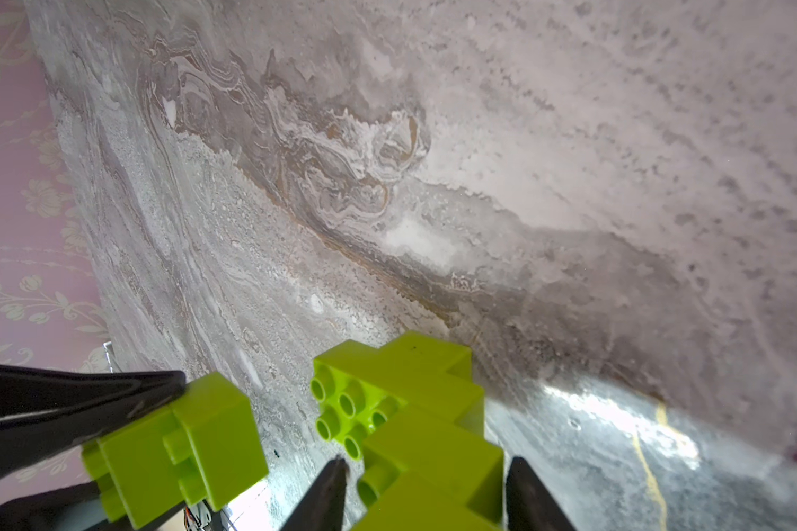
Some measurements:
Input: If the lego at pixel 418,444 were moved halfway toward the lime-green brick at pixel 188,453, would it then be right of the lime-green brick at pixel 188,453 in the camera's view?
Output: yes
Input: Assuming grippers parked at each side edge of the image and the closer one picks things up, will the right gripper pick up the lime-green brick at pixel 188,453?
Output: no
